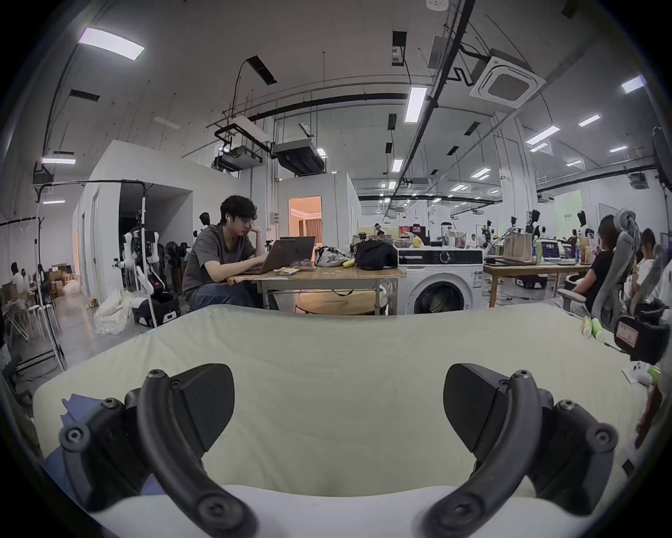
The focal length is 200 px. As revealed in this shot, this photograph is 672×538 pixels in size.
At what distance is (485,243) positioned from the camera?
506.2 centimetres

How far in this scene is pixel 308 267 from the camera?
1203mm

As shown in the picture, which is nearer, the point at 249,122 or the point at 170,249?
the point at 249,122

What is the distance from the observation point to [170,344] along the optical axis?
505 millimetres

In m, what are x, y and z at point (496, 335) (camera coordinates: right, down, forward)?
(0.575, 0.234, 0.540)

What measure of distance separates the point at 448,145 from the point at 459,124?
1227mm

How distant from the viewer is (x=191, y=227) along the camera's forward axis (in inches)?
149.11

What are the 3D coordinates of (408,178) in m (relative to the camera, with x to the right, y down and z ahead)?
(2.965, -3.727, 7.284)

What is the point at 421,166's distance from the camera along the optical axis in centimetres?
698.7

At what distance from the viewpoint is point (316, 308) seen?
1.41 m

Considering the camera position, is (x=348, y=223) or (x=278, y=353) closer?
(x=278, y=353)

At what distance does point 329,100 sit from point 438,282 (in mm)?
3770

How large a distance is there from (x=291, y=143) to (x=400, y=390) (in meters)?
5.55

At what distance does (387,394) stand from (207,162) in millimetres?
6429

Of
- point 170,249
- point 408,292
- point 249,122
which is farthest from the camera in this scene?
point 170,249

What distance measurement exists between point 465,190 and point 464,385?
9.09 meters

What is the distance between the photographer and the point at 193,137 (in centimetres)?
393.7

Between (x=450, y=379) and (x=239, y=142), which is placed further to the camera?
(x=239, y=142)

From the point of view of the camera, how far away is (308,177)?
585.0cm

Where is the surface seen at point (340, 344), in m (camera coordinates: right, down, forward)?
(0.015, 0.240, 0.614)

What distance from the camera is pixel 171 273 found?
3.38m

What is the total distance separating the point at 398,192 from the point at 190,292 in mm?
7828

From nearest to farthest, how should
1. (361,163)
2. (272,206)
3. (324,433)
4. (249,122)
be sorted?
(324,433), (249,122), (272,206), (361,163)
